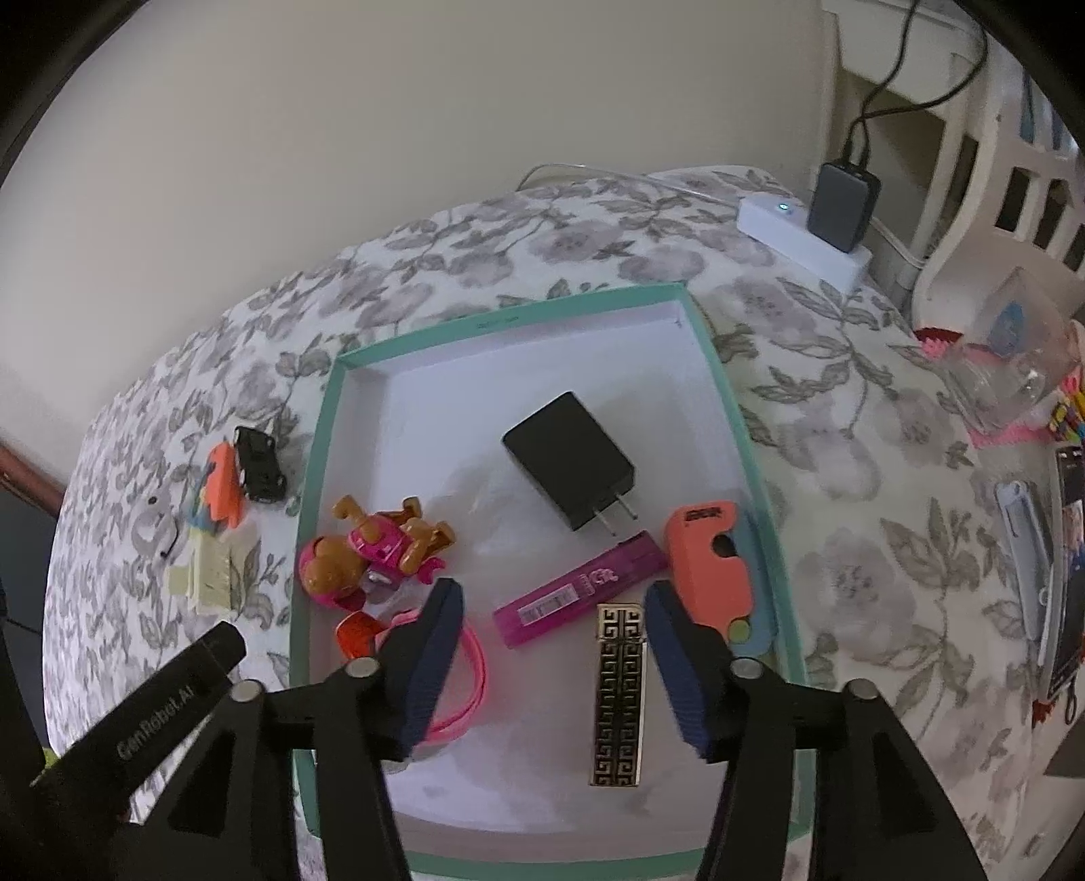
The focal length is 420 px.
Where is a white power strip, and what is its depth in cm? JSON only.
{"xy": [770, 218], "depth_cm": 25.5}
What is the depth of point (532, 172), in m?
0.373
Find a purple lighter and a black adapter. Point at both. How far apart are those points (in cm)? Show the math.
Purple lighter: at (638, 558), depth ≈ 17.9 cm
Black adapter: at (567, 454), depth ≈ 18.8 cm
Gap across the image ≈ 5.5 cm
Depth gap = 18.8 − 17.9 = 0.9 cm
Total distance = √(gap across the image² + depth gap²) = √(5.5² + 0.9²) = 5.6 cm
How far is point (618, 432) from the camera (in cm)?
22.1
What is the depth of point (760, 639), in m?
0.148
